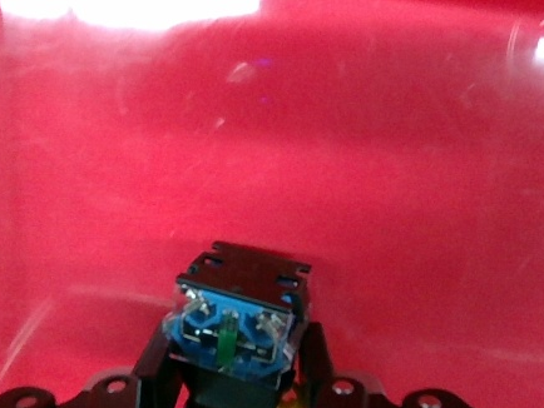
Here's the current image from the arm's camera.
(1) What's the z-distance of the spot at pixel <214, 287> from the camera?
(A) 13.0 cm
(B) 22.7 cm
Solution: A
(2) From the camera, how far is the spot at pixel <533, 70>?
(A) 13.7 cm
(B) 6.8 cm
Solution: A
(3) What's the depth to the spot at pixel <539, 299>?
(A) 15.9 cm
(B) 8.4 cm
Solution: A
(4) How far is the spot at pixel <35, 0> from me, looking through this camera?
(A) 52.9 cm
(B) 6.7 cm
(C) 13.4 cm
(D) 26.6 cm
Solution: C
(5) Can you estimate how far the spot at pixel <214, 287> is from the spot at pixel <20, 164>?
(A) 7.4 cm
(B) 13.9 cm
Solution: A
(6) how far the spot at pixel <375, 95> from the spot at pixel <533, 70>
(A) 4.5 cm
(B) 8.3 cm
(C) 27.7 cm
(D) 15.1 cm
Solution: A
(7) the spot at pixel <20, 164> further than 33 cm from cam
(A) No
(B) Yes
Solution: A
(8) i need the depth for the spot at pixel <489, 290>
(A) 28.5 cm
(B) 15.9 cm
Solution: B
